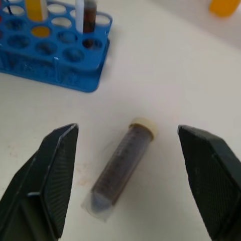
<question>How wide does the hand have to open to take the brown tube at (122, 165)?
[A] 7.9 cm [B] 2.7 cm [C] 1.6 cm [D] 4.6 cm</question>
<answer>B</answer>
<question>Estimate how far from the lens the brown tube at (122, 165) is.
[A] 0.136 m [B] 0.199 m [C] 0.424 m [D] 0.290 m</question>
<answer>B</answer>
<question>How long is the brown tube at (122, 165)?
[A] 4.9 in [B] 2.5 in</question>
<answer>A</answer>
